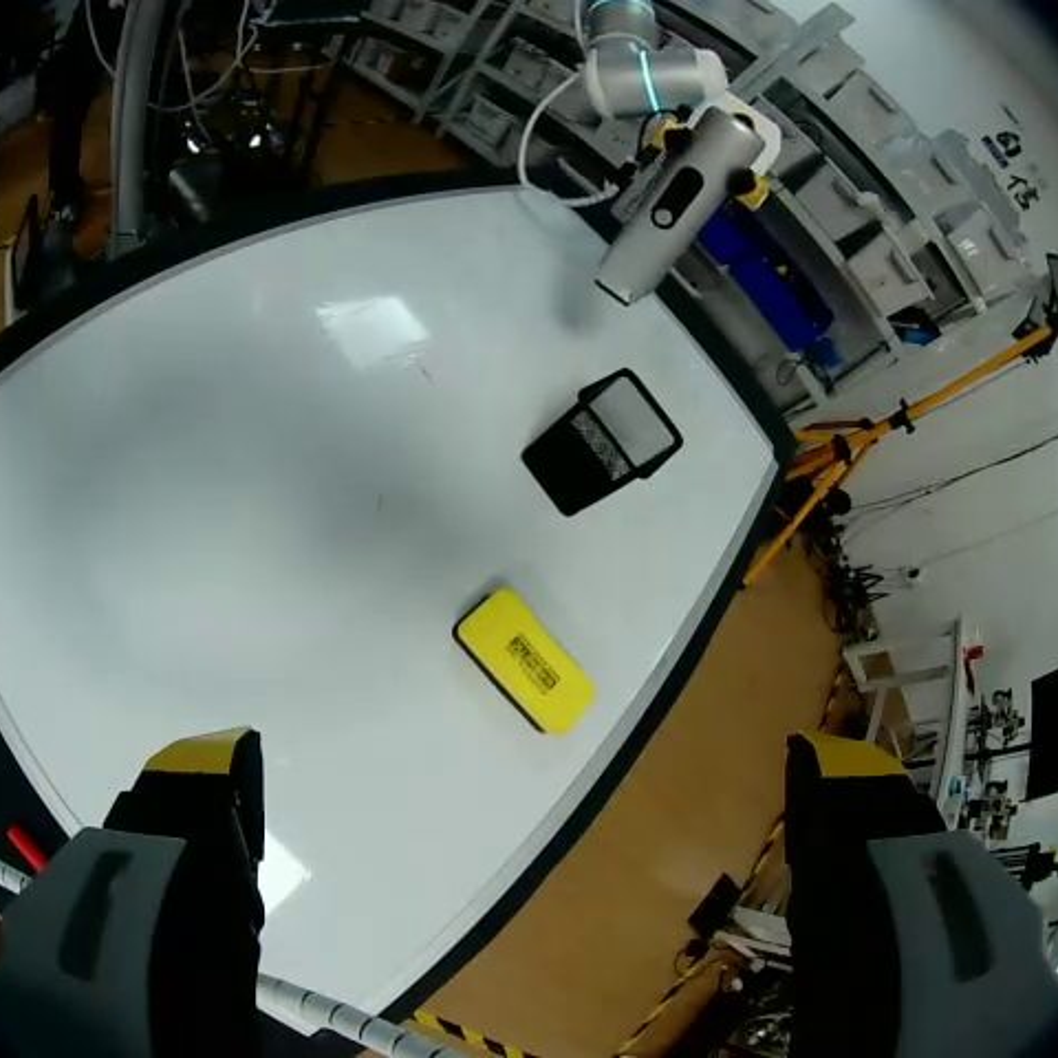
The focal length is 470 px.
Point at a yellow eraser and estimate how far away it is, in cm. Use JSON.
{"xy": [501, 633], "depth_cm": 31.1}
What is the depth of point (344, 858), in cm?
23.5
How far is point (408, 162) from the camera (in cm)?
158.2
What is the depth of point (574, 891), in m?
1.04
